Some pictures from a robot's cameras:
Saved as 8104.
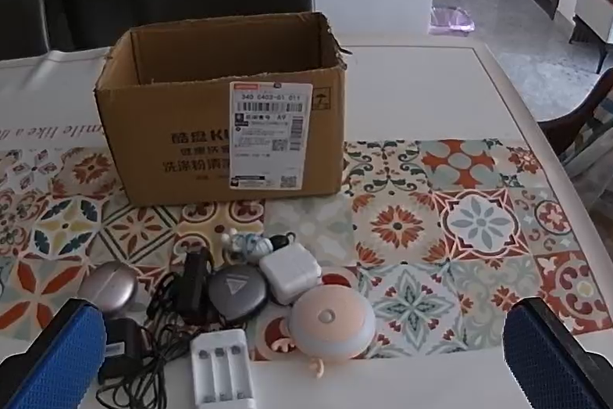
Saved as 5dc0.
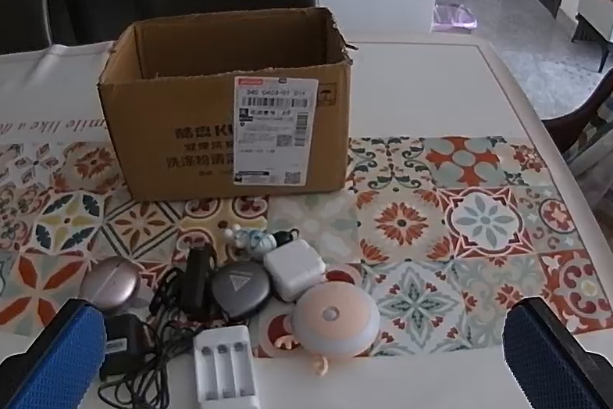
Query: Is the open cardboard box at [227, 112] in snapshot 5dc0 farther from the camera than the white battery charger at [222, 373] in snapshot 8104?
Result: yes
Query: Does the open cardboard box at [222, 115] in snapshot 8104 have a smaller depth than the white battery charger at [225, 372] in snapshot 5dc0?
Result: no
